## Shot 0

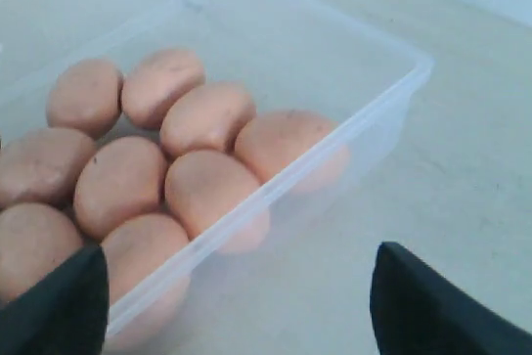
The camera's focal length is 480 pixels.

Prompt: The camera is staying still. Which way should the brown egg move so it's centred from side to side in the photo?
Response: Right

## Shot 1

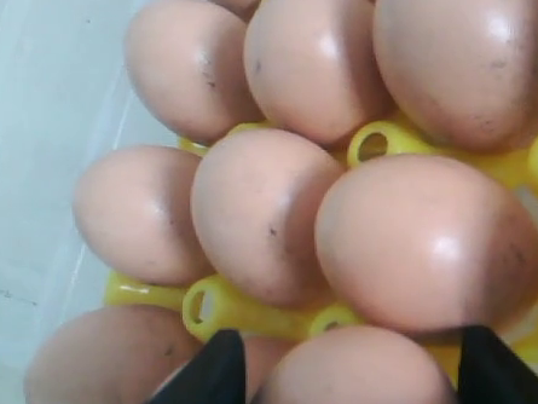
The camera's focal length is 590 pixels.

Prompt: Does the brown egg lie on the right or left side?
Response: Right

